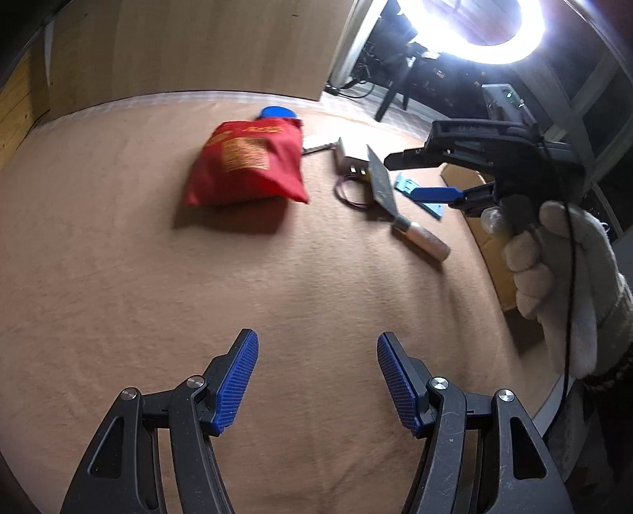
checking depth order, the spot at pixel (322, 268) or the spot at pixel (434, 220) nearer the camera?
The spot at pixel (322, 268).

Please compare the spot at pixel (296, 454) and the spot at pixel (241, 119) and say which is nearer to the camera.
The spot at pixel (296, 454).

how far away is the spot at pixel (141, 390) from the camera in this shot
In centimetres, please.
~11.7 centimetres.

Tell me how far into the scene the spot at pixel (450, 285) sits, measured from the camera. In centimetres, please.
~24.1 centimetres.

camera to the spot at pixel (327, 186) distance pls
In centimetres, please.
~24.9 centimetres.

